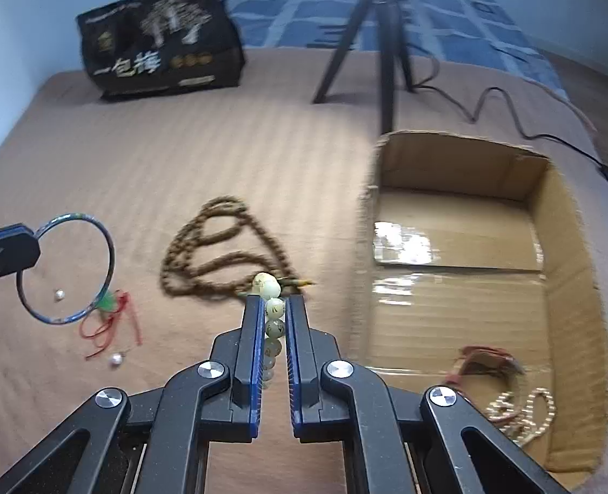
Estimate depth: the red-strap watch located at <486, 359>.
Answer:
19.7 cm.
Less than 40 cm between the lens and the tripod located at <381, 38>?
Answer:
Yes.
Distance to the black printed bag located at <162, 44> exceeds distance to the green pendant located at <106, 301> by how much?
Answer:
10.0 cm.
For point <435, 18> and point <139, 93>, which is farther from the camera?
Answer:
Point <435, 18>.
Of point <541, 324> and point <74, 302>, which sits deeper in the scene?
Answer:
Point <74, 302>.
